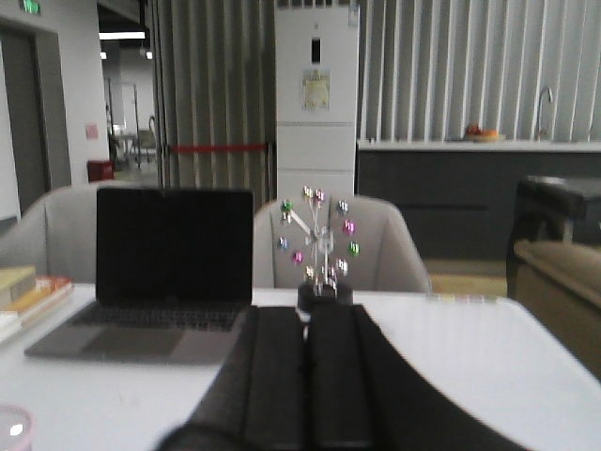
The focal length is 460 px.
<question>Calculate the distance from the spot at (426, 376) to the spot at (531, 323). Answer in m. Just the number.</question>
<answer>0.276</answer>
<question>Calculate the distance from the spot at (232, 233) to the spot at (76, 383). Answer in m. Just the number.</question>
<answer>0.351</answer>
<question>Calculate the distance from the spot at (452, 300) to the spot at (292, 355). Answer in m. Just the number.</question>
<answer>0.849</answer>
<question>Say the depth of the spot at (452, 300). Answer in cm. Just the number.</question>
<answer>88.1</answer>
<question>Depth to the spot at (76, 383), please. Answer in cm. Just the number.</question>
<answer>60.6</answer>
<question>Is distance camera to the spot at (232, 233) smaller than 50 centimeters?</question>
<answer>No.</answer>
